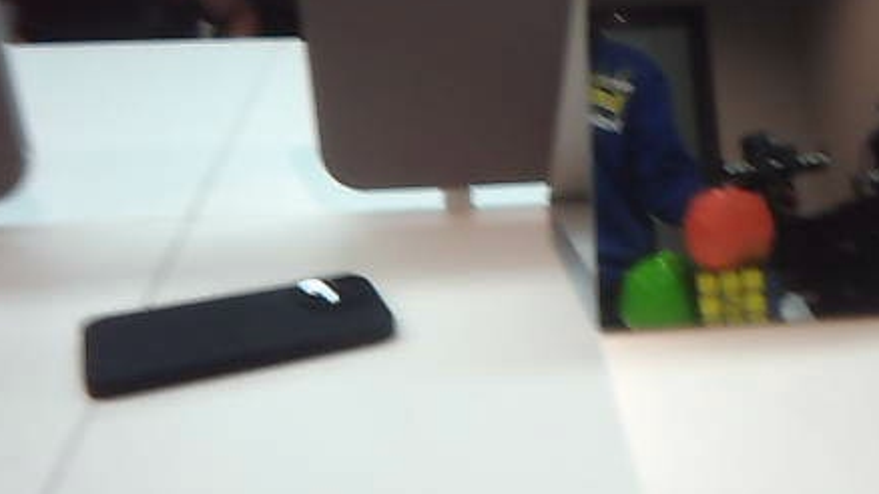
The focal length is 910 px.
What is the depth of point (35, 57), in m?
1.229
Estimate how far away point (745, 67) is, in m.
0.520
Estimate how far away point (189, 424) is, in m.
0.444
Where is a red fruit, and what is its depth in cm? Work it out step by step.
Position in the image: (727, 221)
Opposite edges: (685, 227), (773, 227)
Span in the image = 773 - 685 = 88 px
Real span ~ 5.3 cm
Distance = focal length * real span / span in the image = 910 * 5.3 / 88 = 54.8 cm
